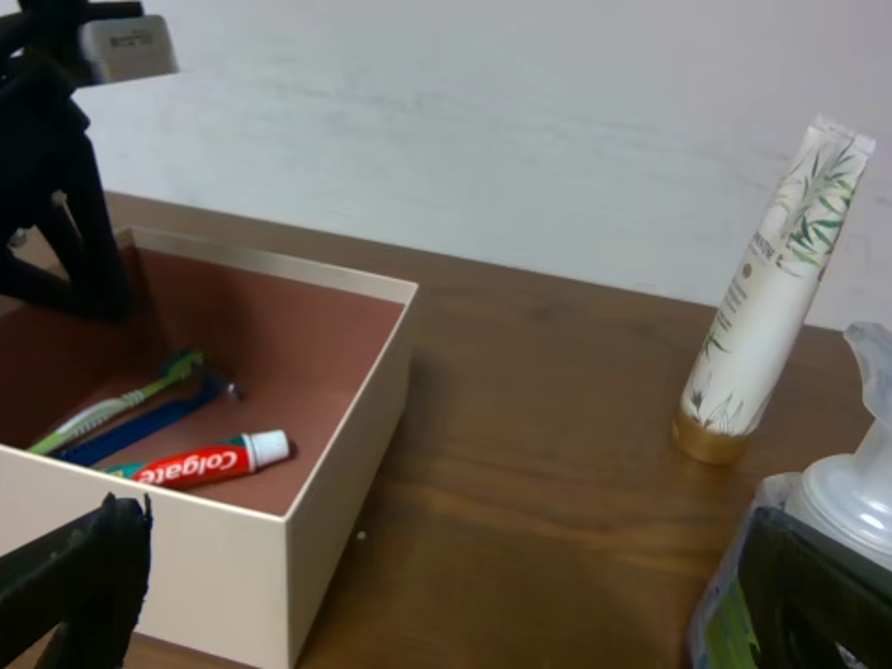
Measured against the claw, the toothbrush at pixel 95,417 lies left.
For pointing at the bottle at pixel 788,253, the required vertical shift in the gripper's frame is down.
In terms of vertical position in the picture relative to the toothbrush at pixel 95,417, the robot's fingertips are further down.
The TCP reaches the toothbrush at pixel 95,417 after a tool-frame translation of 19.6 cm left, 11.2 cm down and 21.2 cm forward.
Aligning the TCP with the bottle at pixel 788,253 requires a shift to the right.
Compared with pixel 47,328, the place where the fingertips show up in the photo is lower.
